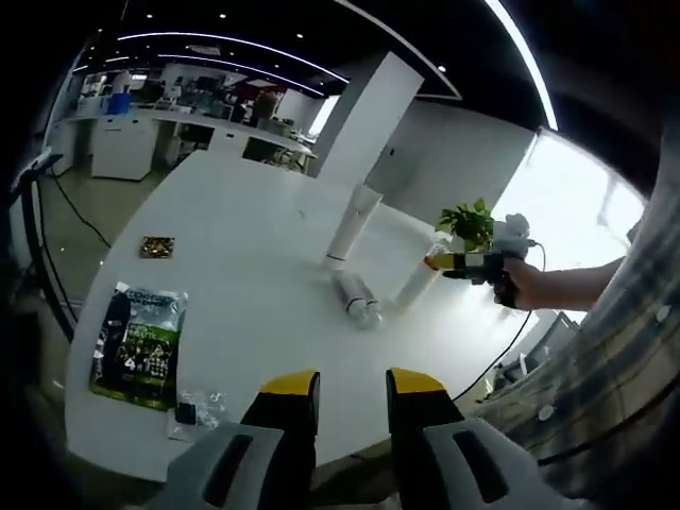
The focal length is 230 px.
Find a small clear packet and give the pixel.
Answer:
(197, 408)

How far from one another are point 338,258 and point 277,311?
7.31 inches

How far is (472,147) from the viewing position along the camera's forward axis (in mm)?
2320

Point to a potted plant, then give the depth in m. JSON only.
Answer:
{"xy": [469, 224], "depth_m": 1.027}

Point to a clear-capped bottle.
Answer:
(356,295)

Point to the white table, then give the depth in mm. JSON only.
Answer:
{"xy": [244, 213], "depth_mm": 495}

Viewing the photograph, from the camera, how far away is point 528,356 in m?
0.82

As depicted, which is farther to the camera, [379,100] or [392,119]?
[392,119]

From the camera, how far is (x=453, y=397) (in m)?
0.31

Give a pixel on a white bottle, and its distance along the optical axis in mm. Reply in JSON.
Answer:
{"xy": [417, 282], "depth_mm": 441}

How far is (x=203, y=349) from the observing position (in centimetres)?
20.4

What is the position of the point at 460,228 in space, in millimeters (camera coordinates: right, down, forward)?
(583, -210, 1068)

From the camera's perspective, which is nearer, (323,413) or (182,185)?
(323,413)

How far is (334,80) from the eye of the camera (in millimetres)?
4015

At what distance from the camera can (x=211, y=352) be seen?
207 millimetres

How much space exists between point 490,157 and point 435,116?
1213mm

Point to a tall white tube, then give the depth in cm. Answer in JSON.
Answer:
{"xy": [353, 224], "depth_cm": 41.6}

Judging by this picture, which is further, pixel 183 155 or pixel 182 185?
pixel 183 155

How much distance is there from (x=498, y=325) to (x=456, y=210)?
2.202ft

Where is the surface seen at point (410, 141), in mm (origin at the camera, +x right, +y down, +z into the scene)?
(958, -1999, 3040)

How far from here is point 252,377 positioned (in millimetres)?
211

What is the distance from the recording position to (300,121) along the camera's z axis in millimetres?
4689

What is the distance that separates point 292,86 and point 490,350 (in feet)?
20.92
